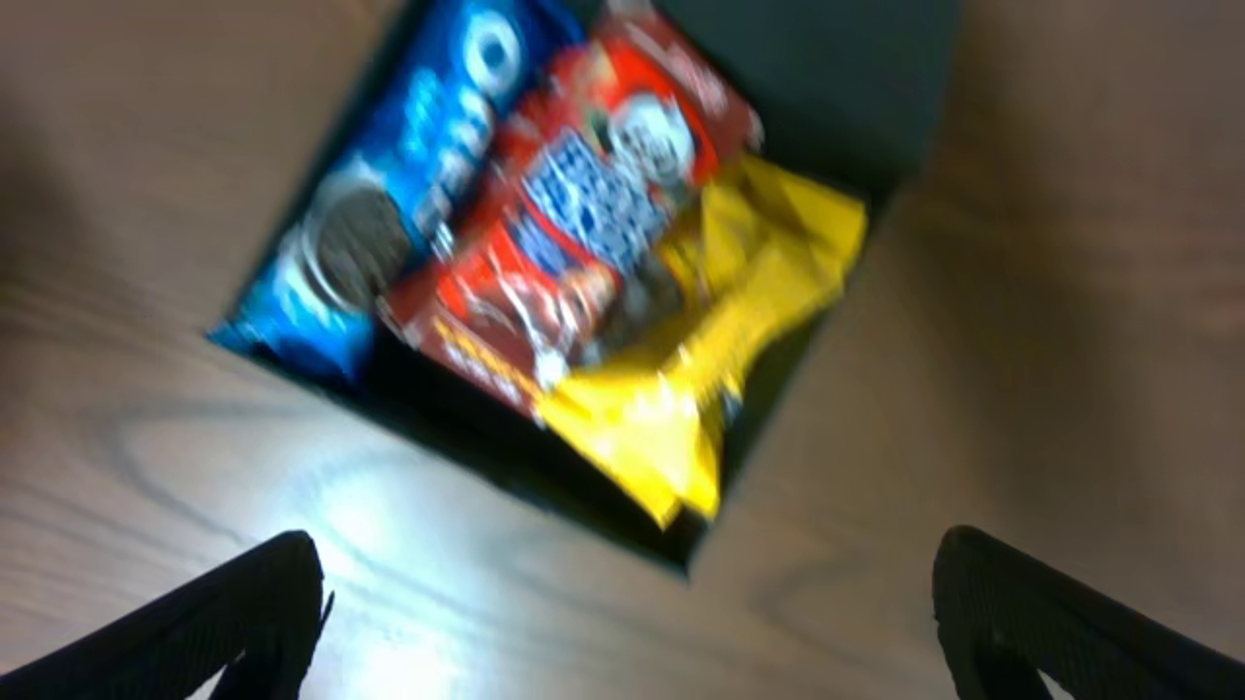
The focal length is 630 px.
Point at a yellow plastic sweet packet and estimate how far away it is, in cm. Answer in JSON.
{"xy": [633, 409], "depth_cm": 21.3}
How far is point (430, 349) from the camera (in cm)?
21.8
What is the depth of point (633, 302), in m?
0.23
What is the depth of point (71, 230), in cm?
28.4
